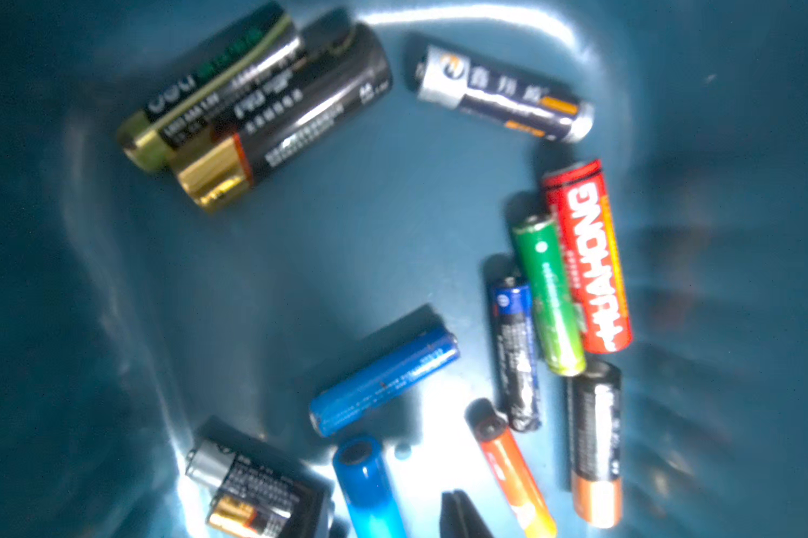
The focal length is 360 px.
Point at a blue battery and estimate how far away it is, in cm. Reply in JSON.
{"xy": [429, 352], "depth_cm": 9.8}
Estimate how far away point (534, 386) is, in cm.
10.5
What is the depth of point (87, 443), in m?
0.08
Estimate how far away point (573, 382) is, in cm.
10.7
